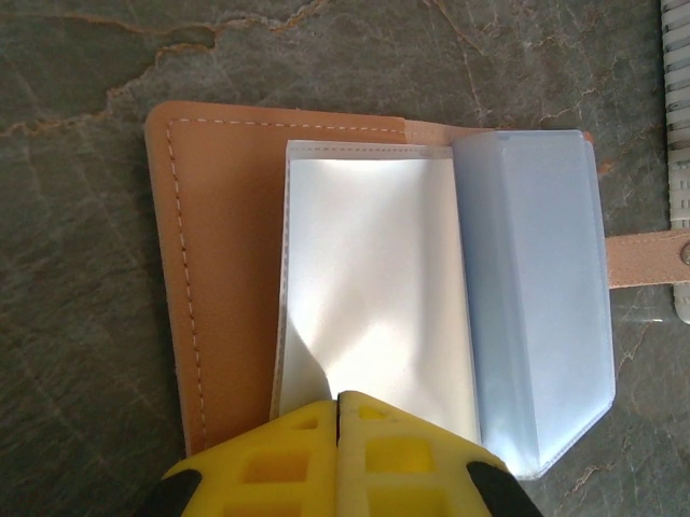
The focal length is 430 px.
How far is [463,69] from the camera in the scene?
127 millimetres

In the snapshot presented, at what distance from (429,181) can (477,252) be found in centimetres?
2.4

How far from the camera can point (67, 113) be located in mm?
70

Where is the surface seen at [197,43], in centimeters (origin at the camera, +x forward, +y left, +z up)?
(8.2, 2.8, 4.2)

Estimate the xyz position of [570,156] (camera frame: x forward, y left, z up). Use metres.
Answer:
(0.133, -0.073, 0.033)

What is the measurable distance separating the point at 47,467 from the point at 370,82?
0.103m

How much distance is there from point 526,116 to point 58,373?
15.1 cm

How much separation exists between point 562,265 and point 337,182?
3.01 inches

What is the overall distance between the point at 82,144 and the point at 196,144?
1.9cm

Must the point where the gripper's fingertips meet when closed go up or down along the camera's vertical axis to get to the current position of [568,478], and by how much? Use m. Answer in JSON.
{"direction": "down", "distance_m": 0.048}

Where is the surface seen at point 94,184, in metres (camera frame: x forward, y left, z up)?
(0.072, 0.042, 0.013)

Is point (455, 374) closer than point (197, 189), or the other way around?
point (197, 189)

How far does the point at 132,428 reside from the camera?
7.5 cm

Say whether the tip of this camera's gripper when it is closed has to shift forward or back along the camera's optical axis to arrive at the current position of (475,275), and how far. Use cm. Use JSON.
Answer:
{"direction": "forward", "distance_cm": 2.3}

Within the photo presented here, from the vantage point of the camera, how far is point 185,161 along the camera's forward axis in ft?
0.256

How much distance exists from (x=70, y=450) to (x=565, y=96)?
0.607ft

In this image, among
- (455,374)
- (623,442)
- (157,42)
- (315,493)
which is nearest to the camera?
(315,493)

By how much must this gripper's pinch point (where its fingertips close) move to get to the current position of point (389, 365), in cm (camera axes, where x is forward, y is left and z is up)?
(0.8, -1.1, 0.9)

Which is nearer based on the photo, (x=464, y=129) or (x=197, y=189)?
(x=197, y=189)

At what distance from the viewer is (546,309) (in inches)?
4.72

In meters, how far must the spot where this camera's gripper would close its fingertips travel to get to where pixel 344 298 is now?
0.026

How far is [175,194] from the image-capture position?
77 mm

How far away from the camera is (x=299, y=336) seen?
0.291 feet

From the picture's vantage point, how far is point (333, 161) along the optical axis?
94mm

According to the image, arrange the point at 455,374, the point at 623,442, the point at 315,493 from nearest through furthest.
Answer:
the point at 315,493 → the point at 455,374 → the point at 623,442

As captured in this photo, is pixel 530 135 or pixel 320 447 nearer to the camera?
pixel 320 447

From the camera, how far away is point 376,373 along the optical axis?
10.0 centimetres
